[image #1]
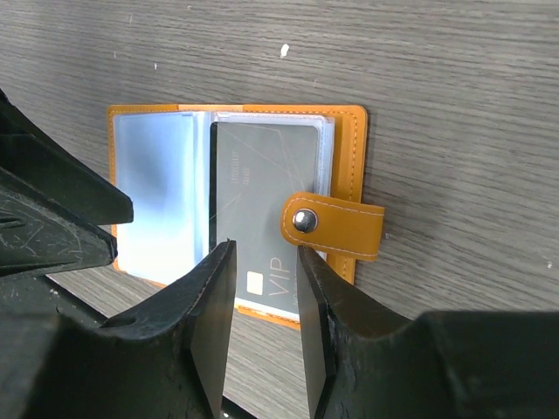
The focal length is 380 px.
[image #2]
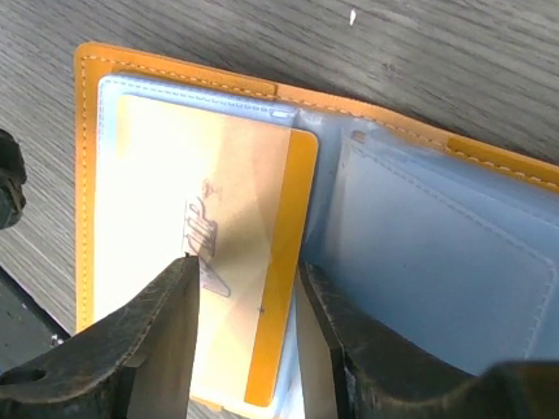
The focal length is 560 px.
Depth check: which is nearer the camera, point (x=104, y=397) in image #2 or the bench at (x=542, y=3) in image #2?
point (x=104, y=397) in image #2

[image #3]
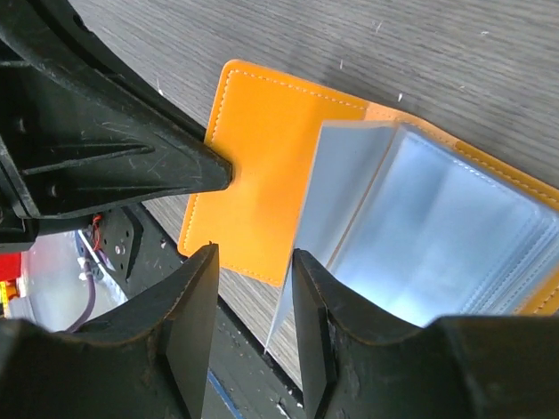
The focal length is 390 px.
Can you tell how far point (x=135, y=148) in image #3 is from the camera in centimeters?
15.0 centimeters

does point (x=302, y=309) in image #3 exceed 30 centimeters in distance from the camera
no

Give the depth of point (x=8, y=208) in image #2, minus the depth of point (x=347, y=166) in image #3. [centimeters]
-3.4 centimeters

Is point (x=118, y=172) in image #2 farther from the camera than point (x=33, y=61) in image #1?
no

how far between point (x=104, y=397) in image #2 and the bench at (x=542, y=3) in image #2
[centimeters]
10.3 centimeters

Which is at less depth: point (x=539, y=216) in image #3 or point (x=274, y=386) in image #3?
point (x=539, y=216) in image #3

